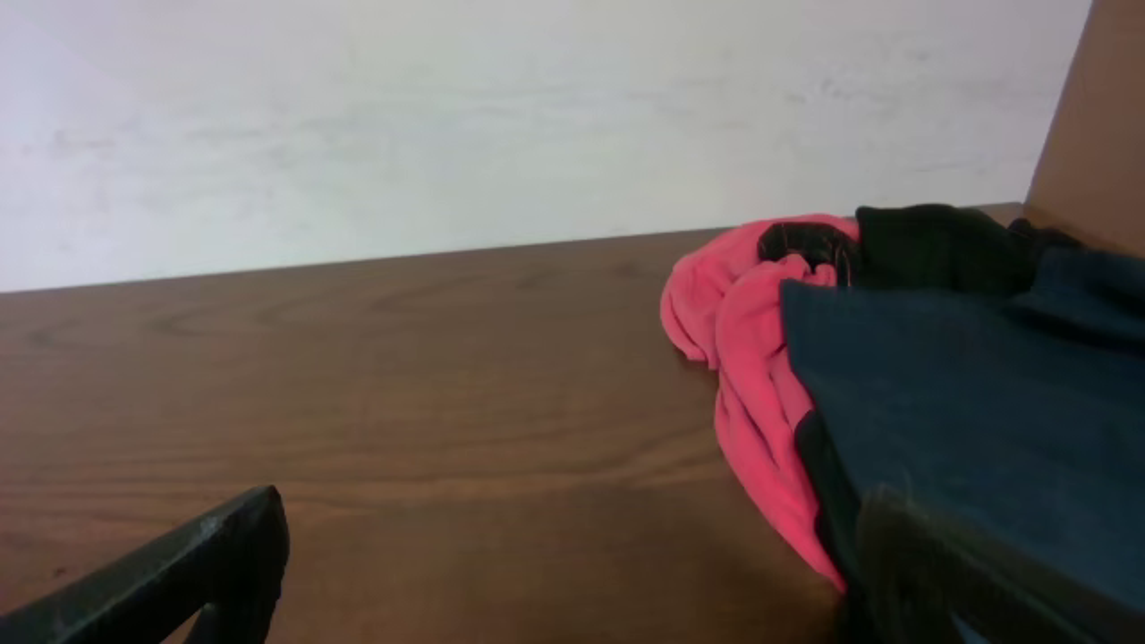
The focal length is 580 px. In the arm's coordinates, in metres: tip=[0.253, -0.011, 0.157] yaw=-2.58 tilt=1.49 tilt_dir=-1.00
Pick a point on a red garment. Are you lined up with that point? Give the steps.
Red garment: at (754, 437)
Spot straight below the gripper: below the picture
Error right in the picture ~ 0.093 m
Error up in the picture ~ 0.192 m
Picture right, in the arm's axes = (cos(yaw), sin(yaw)) = (cos(-2.58), sin(-2.58)) = (-0.846, -0.533)
Picture up, in the arm's axes = (-sin(yaw), cos(yaw)) = (0.533, -0.846)
Move = error right * picture right + error up * picture up = 0.093 * (-0.846, -0.533) + 0.192 * (0.533, -0.846) = (0.024, -0.212) m
Goal = tip + move = (0.253, -0.011) + (0.024, -0.212) = (0.277, -0.223) m
Distance to move = sqrt(0.024**2 + (-0.212)**2) = 0.213 m
Lined up (within 0.02 m)? 0.213 >= 0.02, so no
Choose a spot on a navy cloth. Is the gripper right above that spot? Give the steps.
Navy cloth: at (975, 390)
Spot straight below the gripper: below the picture
Error right in the picture ~ 0.213 m
Error up in the picture ~ 0.194 m
Picture right, in the arm's axes = (cos(yaw), sin(yaw)) = (cos(-2.58), sin(-2.58)) = (-0.846, -0.533)
Picture up, in the arm's axes = (-sin(yaw), cos(yaw)) = (0.533, -0.846)
Move = error right * picture right + error up * picture up = 0.213 * (-0.846, -0.533) + 0.194 * (0.533, -0.846) = (-0.077, -0.278) m
Goal = tip + move = (0.253, -0.011) + (-0.077, -0.278) = (0.176, -0.289) m
Distance to move = sqrt((-0.077)**2 + (-0.278)**2) = 0.288 m
Lined up (within 0.02 m)? 0.288 >= 0.02, so no
